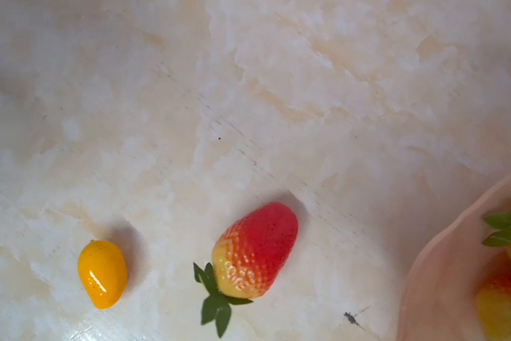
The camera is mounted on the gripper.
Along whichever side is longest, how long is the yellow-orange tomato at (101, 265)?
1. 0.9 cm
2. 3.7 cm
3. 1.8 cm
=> 2. 3.7 cm
